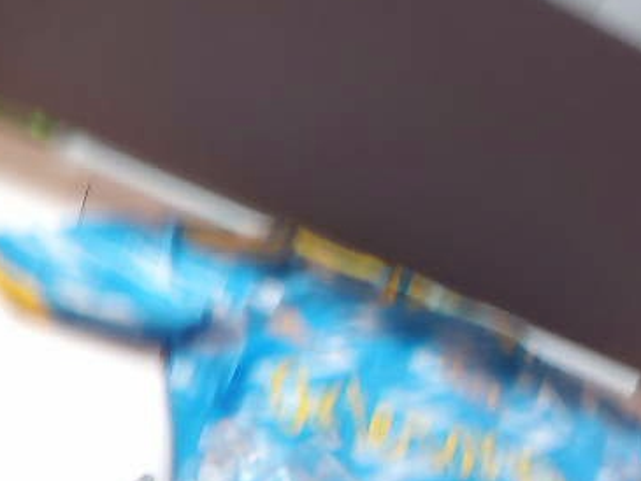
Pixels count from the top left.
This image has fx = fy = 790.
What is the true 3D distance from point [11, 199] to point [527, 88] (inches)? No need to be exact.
It comes to 19 inches.
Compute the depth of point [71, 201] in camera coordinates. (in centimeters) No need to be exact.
Close to 66 centimeters.
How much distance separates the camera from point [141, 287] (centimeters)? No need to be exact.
Its depth is about 59 centimeters.
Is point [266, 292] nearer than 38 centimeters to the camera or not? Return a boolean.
False
